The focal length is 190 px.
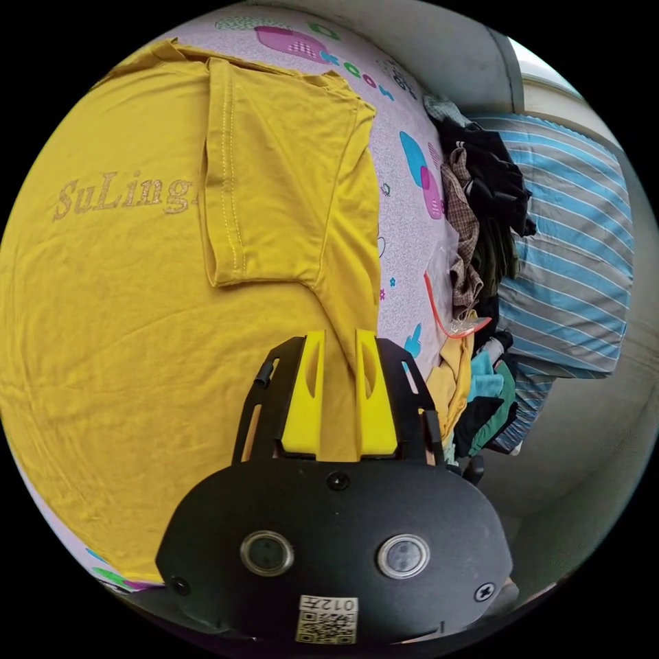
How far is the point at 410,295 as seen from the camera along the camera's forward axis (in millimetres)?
379

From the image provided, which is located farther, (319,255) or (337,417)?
(337,417)

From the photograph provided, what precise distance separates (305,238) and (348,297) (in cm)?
8.4

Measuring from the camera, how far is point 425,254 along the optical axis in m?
0.410

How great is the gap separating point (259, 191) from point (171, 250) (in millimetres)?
92

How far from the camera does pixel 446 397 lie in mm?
555

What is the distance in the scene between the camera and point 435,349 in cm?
58.0

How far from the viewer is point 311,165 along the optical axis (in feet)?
0.536

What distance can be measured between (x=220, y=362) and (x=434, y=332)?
0.564 m

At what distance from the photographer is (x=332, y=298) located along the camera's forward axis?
212 mm

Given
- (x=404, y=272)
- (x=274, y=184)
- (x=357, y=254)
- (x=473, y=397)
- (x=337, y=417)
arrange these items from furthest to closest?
(x=473, y=397), (x=404, y=272), (x=337, y=417), (x=357, y=254), (x=274, y=184)

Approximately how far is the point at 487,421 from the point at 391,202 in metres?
1.032

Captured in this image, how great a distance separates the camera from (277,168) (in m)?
0.141

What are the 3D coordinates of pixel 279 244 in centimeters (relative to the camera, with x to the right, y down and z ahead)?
(-4.9, -8.2, 16.4)

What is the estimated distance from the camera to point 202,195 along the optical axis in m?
0.111

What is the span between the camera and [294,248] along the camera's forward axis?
17.4cm

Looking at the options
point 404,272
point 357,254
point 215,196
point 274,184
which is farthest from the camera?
point 404,272

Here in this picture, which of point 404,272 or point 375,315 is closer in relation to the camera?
point 375,315

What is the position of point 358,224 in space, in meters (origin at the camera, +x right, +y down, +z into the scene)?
(0.031, -0.135, 0.215)

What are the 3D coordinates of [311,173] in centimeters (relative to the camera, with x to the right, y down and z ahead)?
(-2.3, -17.4, 16.6)

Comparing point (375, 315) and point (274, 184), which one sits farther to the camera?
point (375, 315)

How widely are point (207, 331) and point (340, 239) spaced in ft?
0.536
